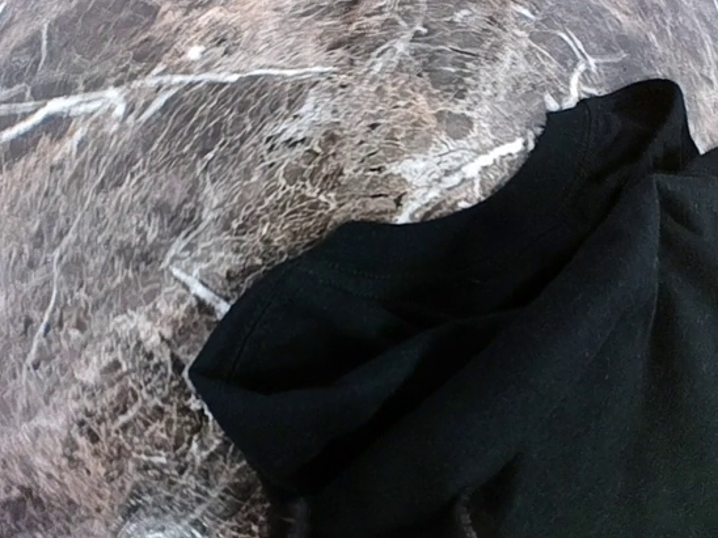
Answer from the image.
Which object lies further away from the lens, the spot at pixel (93, 376) or the spot at pixel (480, 240)?
The spot at pixel (480, 240).
Next: the spot at pixel (363, 368) or the spot at pixel (427, 194), which is closer to the camera?
The spot at pixel (363, 368).
What's the depth of the spot at pixel (159, 270) in this frame, in centimeters?
13.9 centimeters.
Please compute the straight-line distance between the spot at pixel (678, 528) and the spot at pixel (427, 194). [centimeters]
15.4 centimeters.
Give the depth of the spot at pixel (491, 450) relative to the camera. [centimeters]
10.0 centimeters.
How far apart, point to point, are the spot at pixel (93, 376) and the spot at pixel (491, 450), in centimeters?
12.0 centimeters.
